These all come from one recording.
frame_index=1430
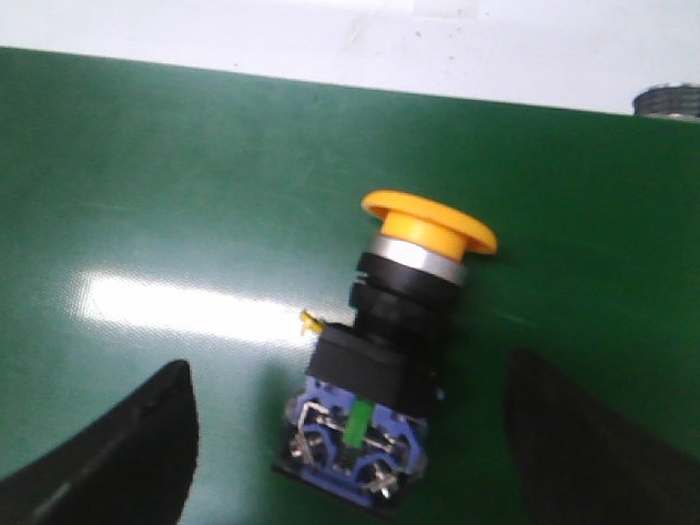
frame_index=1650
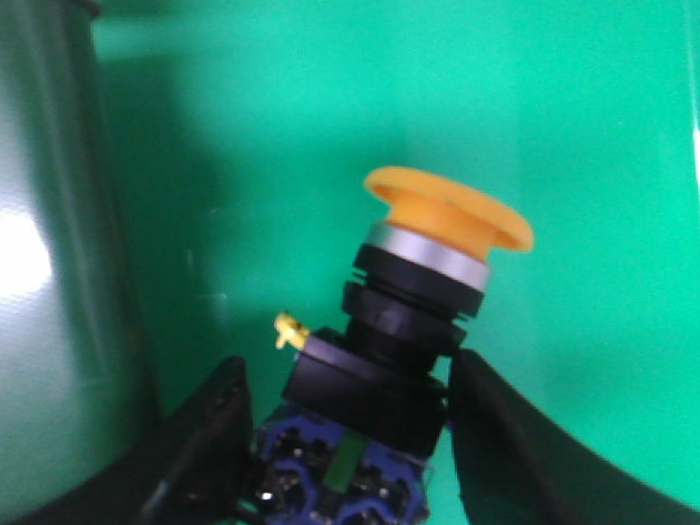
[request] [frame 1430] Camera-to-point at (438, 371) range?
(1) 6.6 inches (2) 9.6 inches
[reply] (1)
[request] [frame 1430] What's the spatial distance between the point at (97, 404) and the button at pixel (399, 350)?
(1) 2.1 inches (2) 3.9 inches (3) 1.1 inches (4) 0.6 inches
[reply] (2)
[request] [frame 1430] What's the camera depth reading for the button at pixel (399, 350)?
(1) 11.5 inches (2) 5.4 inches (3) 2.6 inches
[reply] (2)
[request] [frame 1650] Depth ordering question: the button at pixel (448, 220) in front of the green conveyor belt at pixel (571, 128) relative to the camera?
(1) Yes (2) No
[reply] (1)
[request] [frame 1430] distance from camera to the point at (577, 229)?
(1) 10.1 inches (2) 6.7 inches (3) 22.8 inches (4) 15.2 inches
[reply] (2)
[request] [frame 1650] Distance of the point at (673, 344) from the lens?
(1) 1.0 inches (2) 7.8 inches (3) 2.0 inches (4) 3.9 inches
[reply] (2)
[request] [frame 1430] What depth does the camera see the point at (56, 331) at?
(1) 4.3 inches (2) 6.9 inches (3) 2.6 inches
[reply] (2)
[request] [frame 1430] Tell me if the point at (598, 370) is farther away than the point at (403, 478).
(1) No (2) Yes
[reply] (2)
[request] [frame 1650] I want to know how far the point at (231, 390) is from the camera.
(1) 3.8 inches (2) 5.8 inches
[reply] (1)
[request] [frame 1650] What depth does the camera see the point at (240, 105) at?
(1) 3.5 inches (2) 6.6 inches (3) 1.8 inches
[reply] (2)
